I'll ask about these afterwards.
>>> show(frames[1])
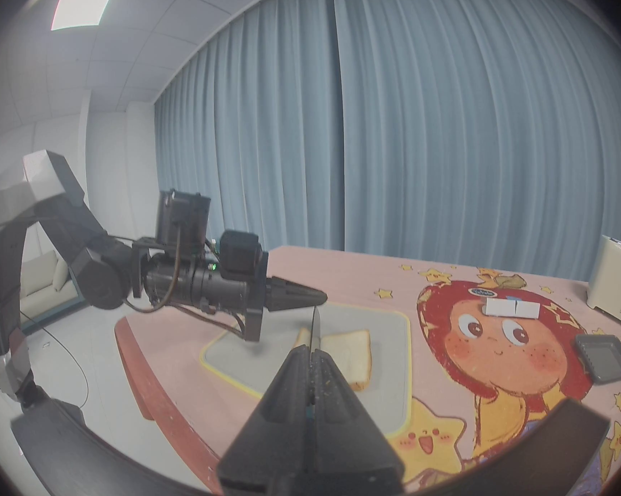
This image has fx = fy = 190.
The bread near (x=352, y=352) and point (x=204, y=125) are 2069mm apart.
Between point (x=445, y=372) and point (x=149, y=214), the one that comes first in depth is point (x=445, y=372).
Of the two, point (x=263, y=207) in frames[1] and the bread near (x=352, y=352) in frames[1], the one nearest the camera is the bread near (x=352, y=352) in frames[1].
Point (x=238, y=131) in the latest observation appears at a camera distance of 1263mm.
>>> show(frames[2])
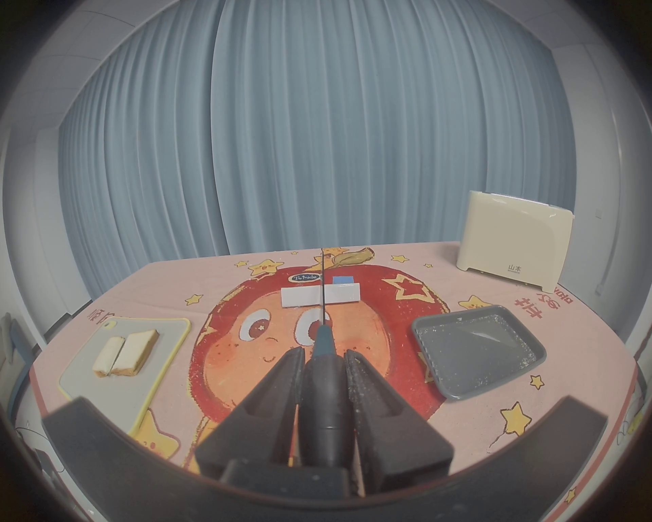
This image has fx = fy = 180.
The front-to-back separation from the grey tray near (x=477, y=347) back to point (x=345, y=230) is 746mm.
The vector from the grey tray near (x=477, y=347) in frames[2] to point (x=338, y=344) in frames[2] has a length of 155mm.
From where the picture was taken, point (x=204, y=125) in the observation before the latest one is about 1433mm away.
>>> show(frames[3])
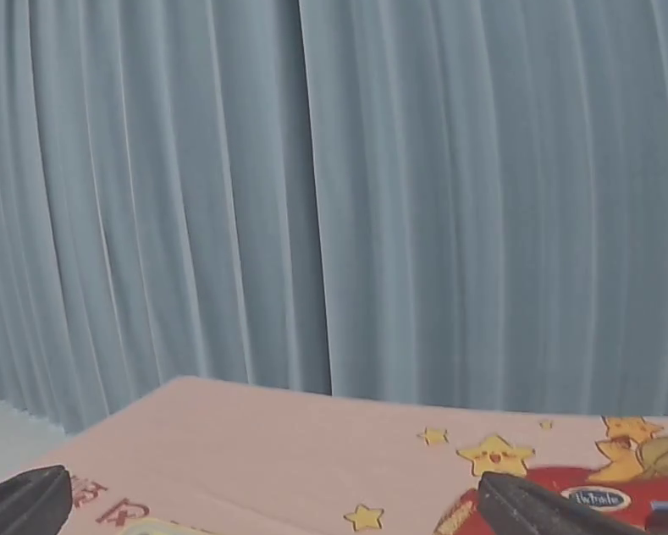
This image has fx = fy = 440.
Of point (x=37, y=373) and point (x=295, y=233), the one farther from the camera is point (x=37, y=373).
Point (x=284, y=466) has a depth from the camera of 460mm.
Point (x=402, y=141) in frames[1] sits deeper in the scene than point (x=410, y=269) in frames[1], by 352mm.
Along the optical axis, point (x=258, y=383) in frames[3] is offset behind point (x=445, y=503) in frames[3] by 844mm.
